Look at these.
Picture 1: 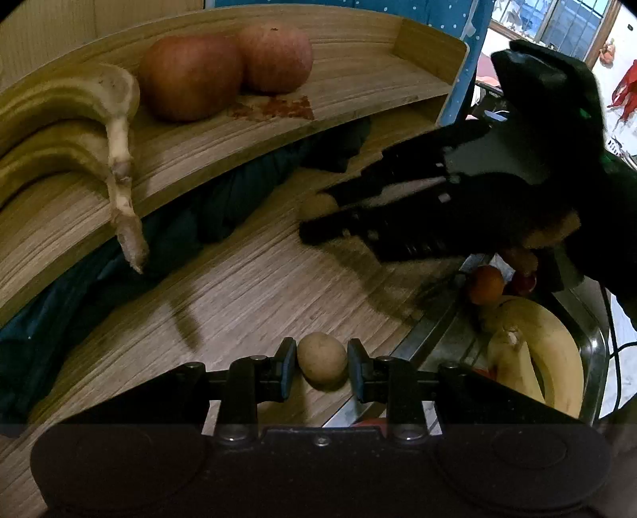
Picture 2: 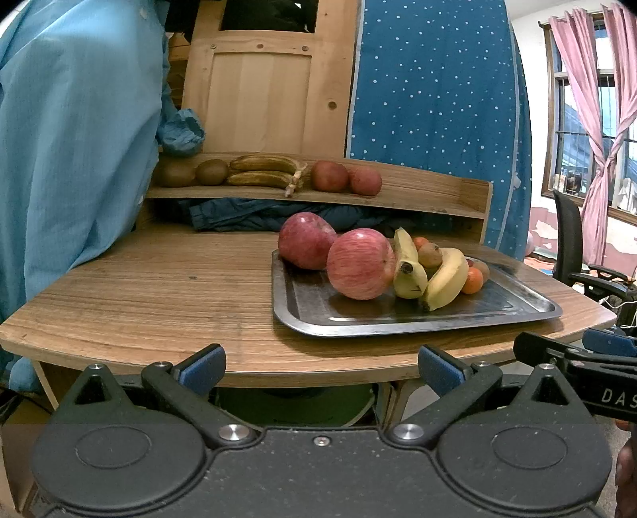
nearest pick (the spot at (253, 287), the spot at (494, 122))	The spot at (253, 287).
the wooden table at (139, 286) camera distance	9.8 inches.
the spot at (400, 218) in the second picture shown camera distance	21.7 inches.
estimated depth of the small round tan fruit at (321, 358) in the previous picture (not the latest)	5.7 inches.
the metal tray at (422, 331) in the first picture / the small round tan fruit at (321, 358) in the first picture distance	2.8 inches.
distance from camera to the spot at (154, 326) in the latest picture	7.5 inches.
